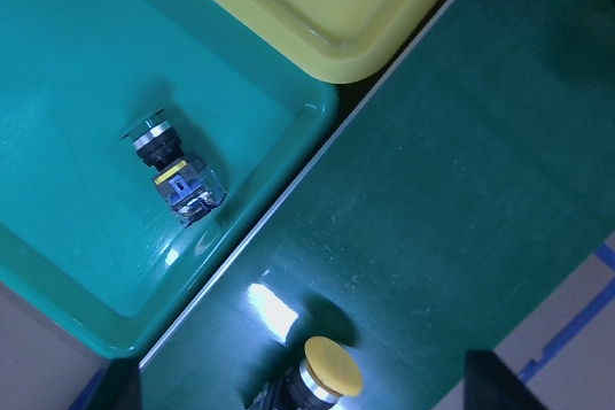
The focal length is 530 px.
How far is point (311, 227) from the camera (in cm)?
30.3
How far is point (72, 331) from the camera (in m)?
0.376
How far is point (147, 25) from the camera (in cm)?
35.7
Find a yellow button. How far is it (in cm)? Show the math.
Pixel: (334, 369)
Edges: (306, 341), (358, 393)
Apparent size = √((358 − 306)² + (393 − 341)²) = 74 px
Physical size ≈ 3.9 cm
Depth = focal length × physical size ÷ apparent size = 530 × 3.9 ÷ 74 = 27.9 cm
